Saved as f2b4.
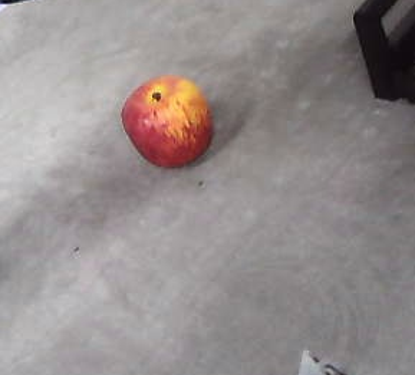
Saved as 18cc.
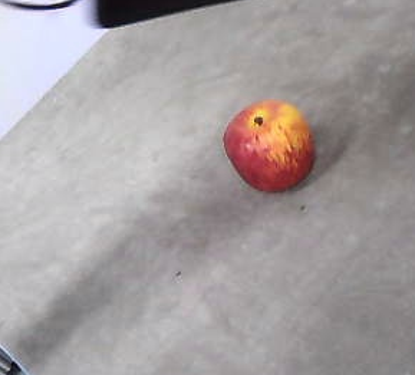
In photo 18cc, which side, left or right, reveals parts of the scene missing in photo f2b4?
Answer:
left
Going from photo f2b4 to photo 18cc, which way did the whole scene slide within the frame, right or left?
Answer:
right
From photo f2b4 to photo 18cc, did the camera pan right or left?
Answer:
left
